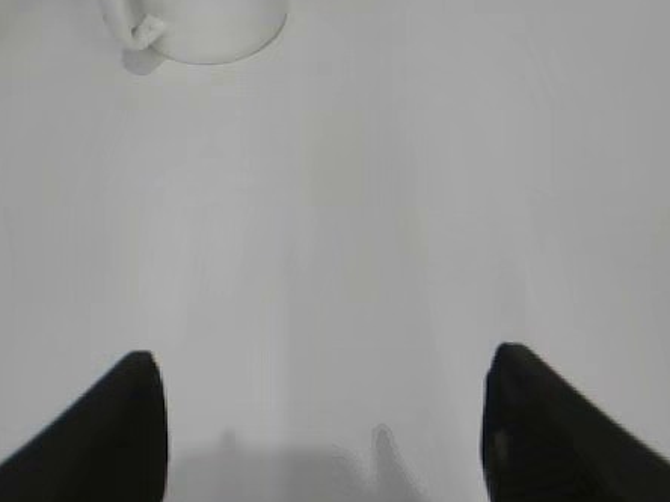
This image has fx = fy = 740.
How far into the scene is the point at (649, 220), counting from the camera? 32.6 cm.
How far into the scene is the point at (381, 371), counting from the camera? 28.7 cm.
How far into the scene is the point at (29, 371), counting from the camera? 29.0 cm.
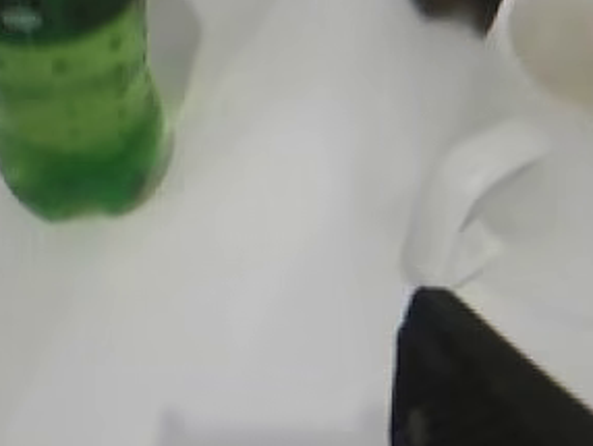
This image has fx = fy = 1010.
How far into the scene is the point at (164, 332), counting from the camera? 30.2 cm.
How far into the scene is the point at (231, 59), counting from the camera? 37.0 cm.
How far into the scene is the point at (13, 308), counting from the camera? 30.6 cm.
